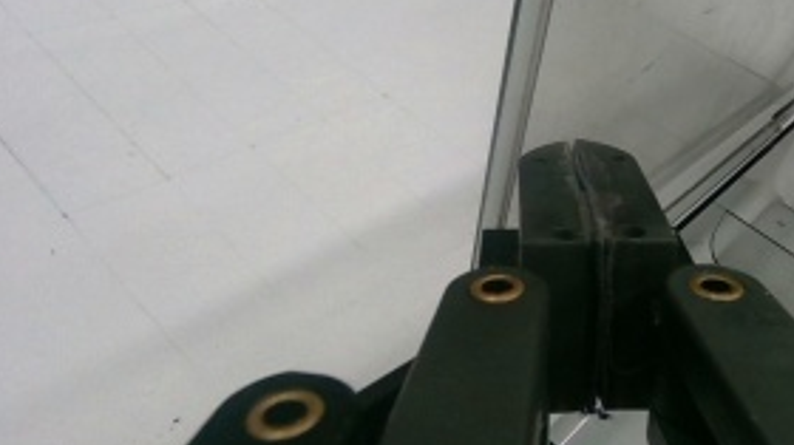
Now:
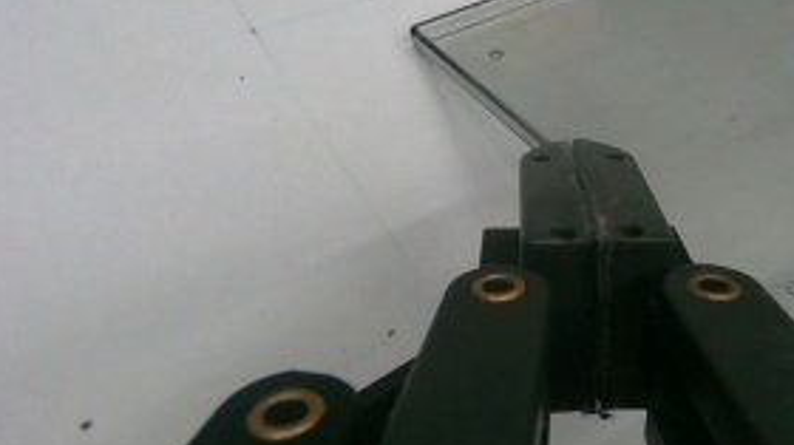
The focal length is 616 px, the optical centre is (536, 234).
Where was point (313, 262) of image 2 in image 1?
[111, 381]
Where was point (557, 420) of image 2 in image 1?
out of view
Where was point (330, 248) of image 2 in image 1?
[127, 368]
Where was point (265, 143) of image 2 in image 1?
[72, 297]
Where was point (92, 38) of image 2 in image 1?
out of view
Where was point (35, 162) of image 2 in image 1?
out of view
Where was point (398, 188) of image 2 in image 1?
[188, 315]
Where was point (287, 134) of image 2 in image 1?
[92, 288]
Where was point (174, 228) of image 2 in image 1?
out of view
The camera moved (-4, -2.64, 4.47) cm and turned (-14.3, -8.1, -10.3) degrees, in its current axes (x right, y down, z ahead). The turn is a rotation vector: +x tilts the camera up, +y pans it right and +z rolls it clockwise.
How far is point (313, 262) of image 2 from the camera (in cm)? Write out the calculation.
Same point in image 1: (111, 381)
Lens distortion: small
Corrected for the turn = (111, 381) rotated by (14.3, 8.1, 10.3) degrees = (229, 156)
Parallax in y = 156 - 262 = -106 px
Pixels from centre = 156 - 234 = -78 px
Depth = (focal length * move down - pixels from centre * move ahead) / parallax = (616 * (-2.64) - (-78) * 4.47) / (-106) = (-1626.24 - (-348.66)) / (-106) = -1277.58 / (-106) = 12.1 cm
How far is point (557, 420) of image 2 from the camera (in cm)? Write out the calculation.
Same point in image 1: out of view, so can't triangulate
Depth by eye: about 11.9 cm
